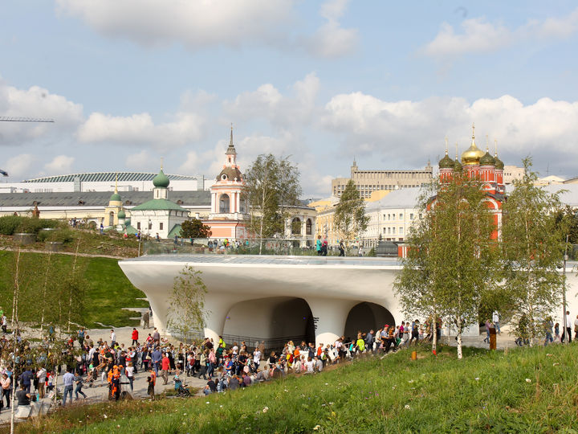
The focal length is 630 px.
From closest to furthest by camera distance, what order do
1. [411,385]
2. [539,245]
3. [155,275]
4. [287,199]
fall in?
[411,385] → [539,245] → [155,275] → [287,199]

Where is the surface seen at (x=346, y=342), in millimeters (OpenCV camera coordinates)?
(2825, 6179, 30700)

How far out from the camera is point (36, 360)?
1887 centimetres

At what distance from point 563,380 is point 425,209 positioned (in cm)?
1146

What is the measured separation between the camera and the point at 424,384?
13441 mm

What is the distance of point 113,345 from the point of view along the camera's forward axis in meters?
27.2

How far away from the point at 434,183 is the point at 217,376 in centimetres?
1161

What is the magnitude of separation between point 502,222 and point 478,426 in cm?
1180

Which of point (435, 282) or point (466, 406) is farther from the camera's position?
point (435, 282)

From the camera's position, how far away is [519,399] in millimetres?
11165

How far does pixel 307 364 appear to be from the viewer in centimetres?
2271

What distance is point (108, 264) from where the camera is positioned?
61781mm

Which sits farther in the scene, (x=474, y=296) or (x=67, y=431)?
(x=474, y=296)

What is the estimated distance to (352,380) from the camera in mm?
16773

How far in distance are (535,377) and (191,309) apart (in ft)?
46.1

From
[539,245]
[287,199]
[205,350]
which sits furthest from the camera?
[287,199]

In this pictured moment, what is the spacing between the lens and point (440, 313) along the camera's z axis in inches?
800

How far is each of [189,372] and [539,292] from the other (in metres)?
13.9

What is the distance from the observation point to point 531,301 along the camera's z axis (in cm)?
1935

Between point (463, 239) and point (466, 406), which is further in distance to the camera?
point (463, 239)

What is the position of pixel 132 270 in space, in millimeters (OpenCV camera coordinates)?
(-8467, 2884, 34023)

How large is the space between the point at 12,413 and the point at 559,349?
13114 mm

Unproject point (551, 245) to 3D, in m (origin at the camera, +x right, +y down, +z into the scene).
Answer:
(8.27, 0.90, 19.47)
